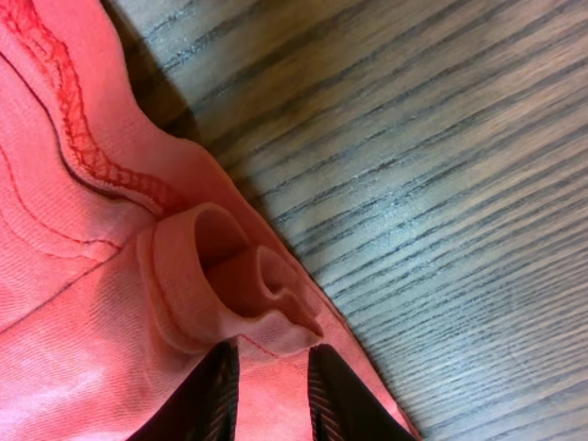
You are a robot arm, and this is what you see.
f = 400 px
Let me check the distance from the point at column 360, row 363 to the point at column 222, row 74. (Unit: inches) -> 3.6 in
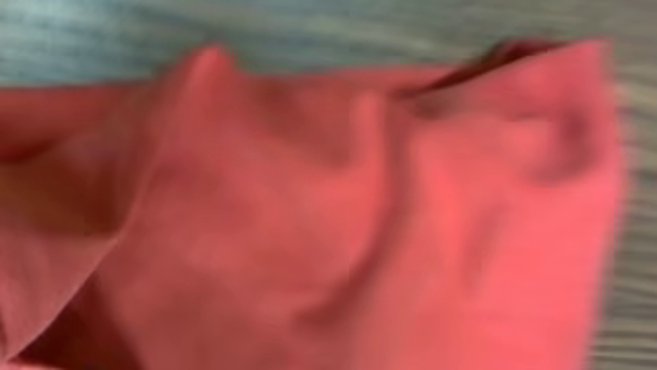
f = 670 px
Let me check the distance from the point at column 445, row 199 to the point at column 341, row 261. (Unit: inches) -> 1.3 in
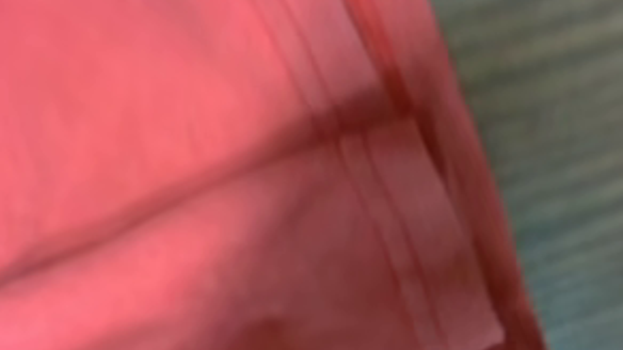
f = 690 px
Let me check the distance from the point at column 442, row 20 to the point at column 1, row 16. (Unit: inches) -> 4.2 in
